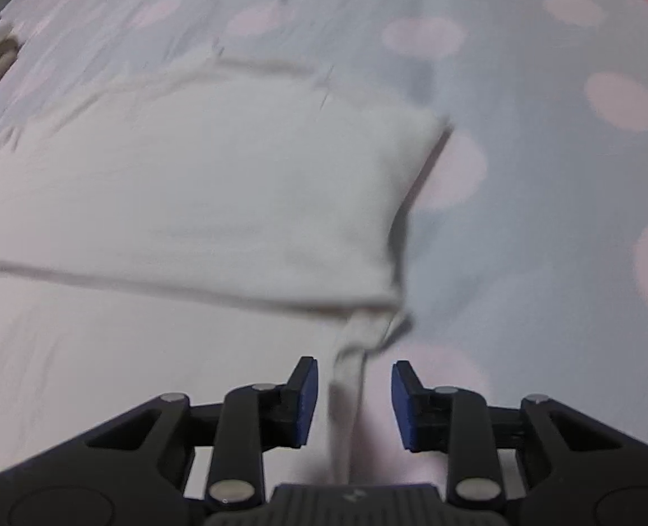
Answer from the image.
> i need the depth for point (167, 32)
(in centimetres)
Roughly 39.2 cm.
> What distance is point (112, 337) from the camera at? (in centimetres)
Close to 22.8 cm.
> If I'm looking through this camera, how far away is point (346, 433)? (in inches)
Maybe 7.2 in.
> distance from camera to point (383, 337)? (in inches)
About 8.0 in from the camera.
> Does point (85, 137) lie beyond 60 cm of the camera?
nope
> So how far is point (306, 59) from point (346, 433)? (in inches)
It comes to 11.1 in.
